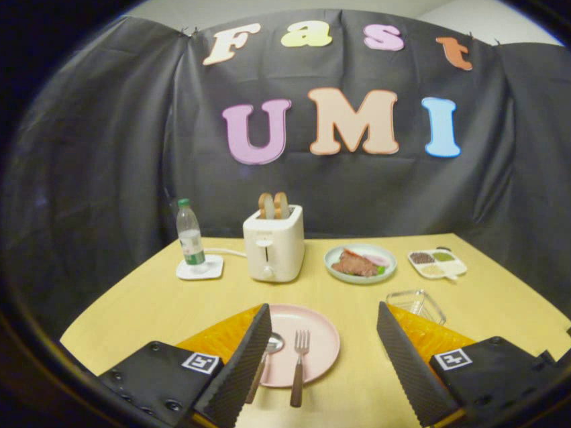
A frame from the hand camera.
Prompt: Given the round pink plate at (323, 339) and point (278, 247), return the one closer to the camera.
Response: The round pink plate at (323, 339) is the nearer one.

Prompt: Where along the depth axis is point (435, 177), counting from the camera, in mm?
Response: The depth is 724 millimeters.

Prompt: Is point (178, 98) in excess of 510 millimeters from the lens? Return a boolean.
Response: true

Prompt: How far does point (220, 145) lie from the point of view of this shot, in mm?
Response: Estimated at 873 millimeters.

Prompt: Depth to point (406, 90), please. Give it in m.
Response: Roughly 0.656 meters from the viewpoint.

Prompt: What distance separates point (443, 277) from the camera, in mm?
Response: Approximately 449 millimeters.

